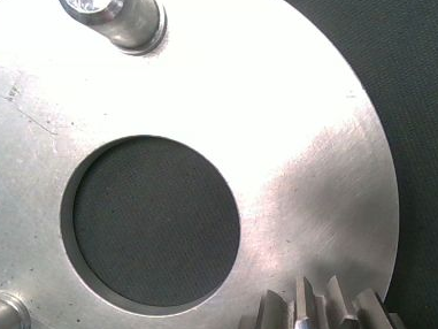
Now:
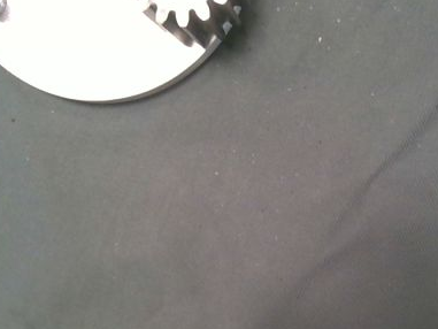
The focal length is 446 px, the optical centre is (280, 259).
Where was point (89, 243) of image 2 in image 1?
out of view
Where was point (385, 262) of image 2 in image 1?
out of view
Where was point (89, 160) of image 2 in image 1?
out of view
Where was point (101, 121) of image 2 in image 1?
out of view
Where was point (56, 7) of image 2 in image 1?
out of view
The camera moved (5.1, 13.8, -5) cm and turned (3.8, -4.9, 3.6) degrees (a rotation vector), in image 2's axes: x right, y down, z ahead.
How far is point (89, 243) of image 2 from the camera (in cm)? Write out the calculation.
Match in image 1: out of view, so can't triangulate
Estimated depth: about 20.5 cm
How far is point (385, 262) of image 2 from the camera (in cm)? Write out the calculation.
Match in image 1: out of view, so can't triangulate
Estimated depth: about 19.4 cm
